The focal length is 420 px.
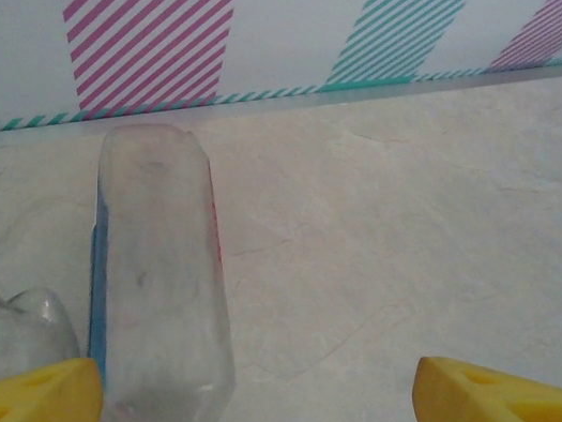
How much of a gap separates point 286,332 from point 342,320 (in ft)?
0.11

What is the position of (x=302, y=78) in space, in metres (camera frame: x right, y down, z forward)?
(0.015, -0.095, 0.305)

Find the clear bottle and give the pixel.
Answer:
(158, 306)

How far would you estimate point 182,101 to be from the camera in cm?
27.7

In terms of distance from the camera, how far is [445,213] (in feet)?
0.94

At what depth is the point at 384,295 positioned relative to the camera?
24.3 centimetres

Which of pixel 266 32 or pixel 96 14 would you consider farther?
pixel 266 32

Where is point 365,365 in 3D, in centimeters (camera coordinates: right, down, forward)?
(4.4, 8.1, 21.9)

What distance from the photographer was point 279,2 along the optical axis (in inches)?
9.42

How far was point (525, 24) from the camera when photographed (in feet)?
1.17

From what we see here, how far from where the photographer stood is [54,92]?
9.05 inches

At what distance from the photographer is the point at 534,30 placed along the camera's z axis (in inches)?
14.65

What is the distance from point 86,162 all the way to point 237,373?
0.453 feet

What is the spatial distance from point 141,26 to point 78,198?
9.6 centimetres

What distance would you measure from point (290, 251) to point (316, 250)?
1.6cm

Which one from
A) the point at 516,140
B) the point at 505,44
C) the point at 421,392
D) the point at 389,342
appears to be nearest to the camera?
the point at 421,392

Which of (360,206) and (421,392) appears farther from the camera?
(360,206)

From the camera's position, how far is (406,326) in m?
0.24
